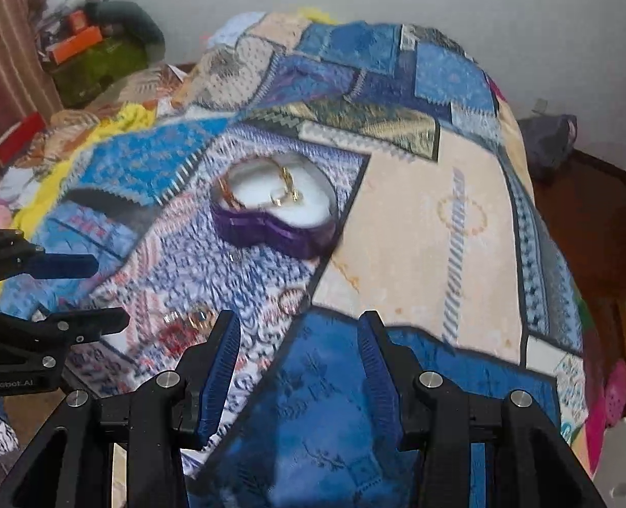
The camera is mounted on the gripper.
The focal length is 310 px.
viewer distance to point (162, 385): 7 cm.
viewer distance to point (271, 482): 11 cm.
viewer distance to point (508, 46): 105 cm.
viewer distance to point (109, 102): 94 cm.
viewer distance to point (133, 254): 25 cm.
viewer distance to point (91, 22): 95 cm.
